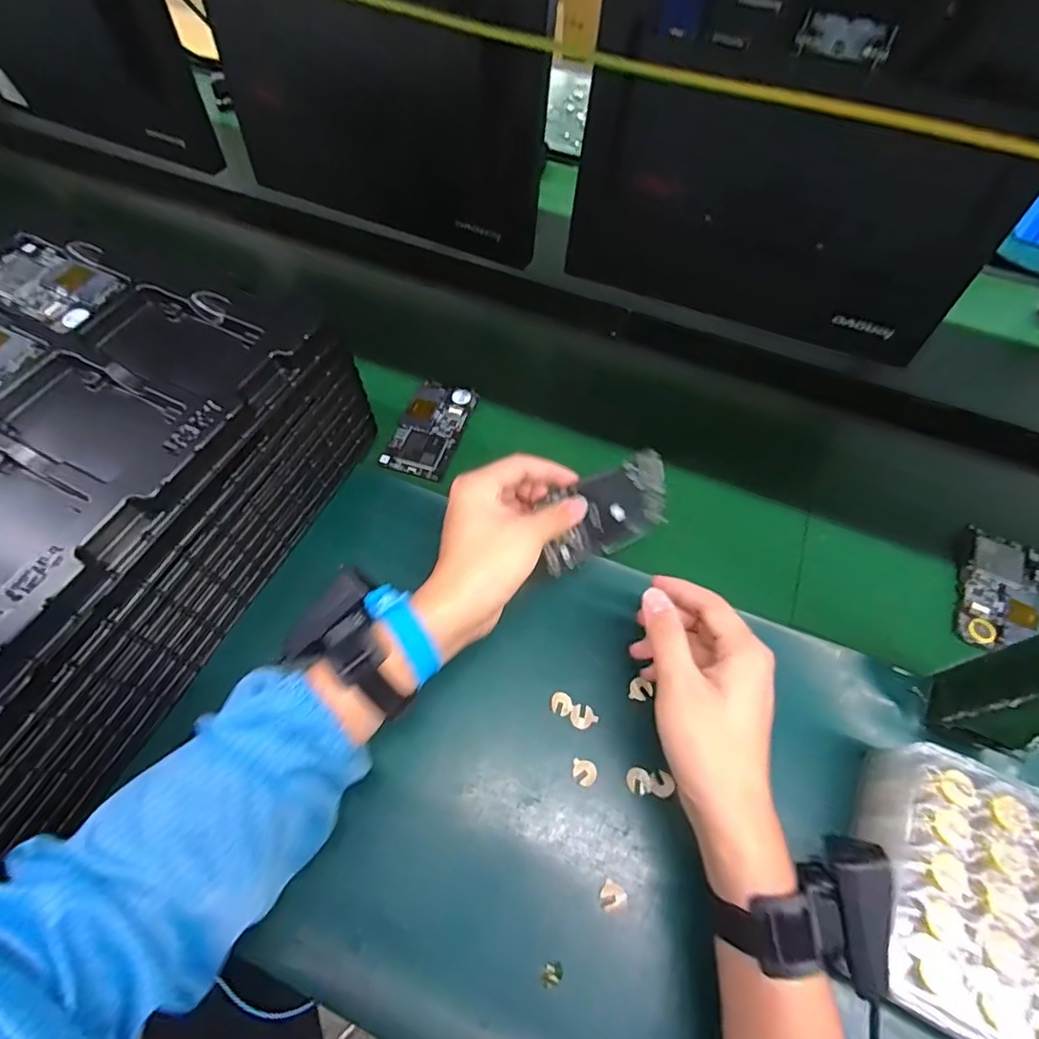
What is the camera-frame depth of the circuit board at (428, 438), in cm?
57.1
